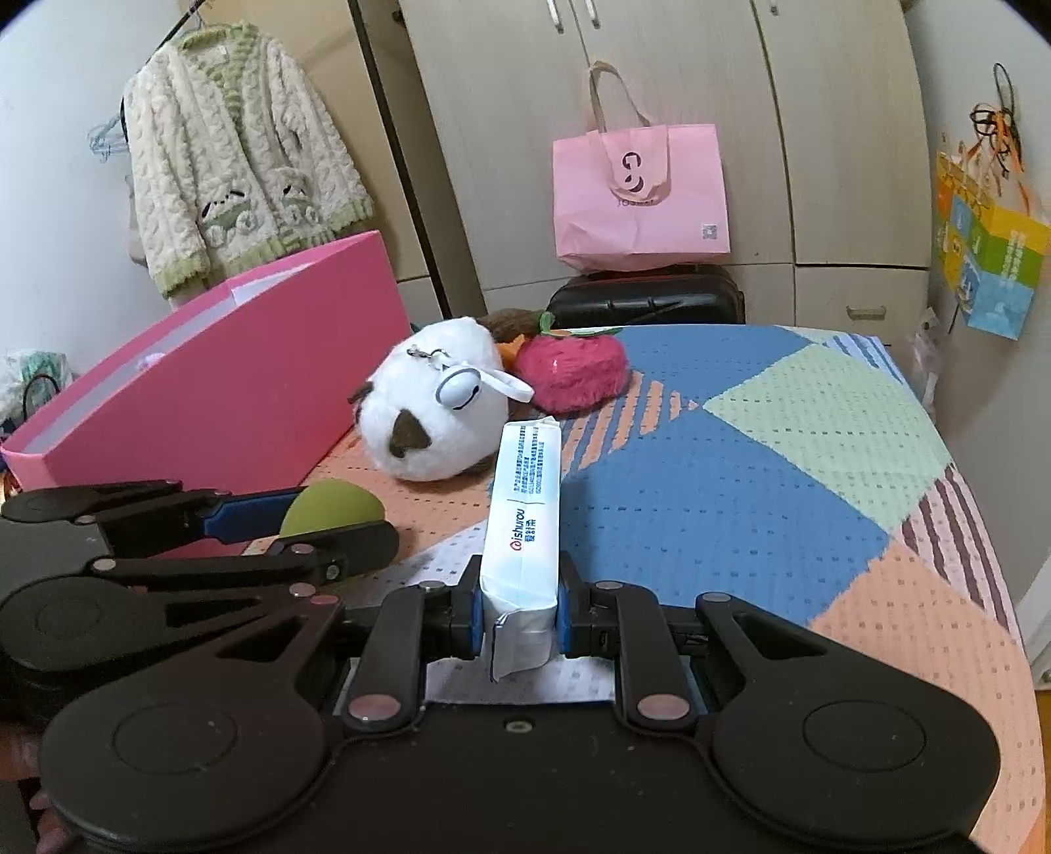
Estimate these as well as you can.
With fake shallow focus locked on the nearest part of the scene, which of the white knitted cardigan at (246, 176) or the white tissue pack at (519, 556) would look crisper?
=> The white tissue pack.
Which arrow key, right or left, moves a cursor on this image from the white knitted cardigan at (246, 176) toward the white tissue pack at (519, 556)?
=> Right.
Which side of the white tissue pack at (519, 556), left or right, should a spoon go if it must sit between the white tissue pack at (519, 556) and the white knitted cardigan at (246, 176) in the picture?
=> Left.
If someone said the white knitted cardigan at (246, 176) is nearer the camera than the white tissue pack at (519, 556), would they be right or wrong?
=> Wrong.
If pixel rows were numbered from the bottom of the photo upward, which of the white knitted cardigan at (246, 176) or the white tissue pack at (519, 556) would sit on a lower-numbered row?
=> The white tissue pack.
